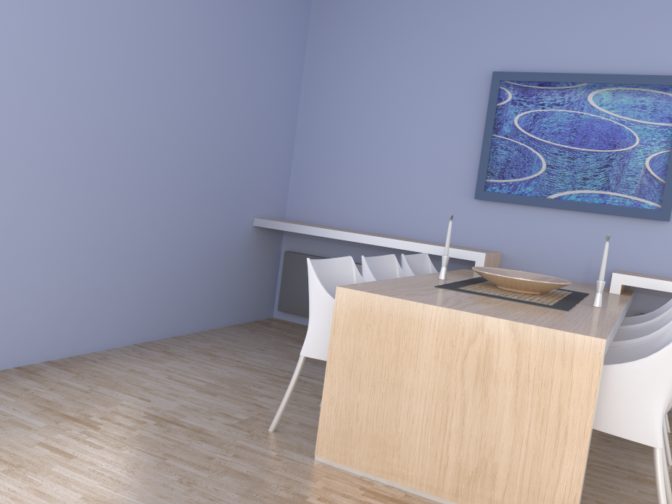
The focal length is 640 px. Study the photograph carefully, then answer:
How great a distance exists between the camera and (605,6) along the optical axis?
4.24 metres

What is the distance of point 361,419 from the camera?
2508 millimetres

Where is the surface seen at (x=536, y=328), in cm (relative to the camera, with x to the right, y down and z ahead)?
(69, 26, 220)

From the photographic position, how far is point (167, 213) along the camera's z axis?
13.4 feet

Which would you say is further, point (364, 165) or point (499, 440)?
point (364, 165)

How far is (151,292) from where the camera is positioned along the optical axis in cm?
408

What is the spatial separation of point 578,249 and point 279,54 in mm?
2638

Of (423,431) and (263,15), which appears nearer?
(423,431)

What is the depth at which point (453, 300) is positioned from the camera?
8.51 ft

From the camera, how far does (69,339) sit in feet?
11.7

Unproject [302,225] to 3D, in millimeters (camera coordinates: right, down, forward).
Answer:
(-248, -197, 4779)

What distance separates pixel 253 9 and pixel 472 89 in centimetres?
168

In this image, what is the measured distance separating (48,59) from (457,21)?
2.87 m

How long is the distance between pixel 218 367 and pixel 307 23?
9.78 feet

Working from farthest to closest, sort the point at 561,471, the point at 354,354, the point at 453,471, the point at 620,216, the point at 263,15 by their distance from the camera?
1. the point at 263,15
2. the point at 620,216
3. the point at 354,354
4. the point at 453,471
5. the point at 561,471

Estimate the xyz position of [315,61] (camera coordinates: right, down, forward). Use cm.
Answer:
(-17, -156, 524)

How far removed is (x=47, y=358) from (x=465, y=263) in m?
2.84

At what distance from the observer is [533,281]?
9.93 ft

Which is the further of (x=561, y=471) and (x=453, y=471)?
(x=453, y=471)

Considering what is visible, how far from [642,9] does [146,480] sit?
4.03 meters

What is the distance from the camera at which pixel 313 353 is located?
2778 mm

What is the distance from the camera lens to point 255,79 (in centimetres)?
472

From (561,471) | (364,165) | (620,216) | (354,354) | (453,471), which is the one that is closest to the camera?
(561,471)
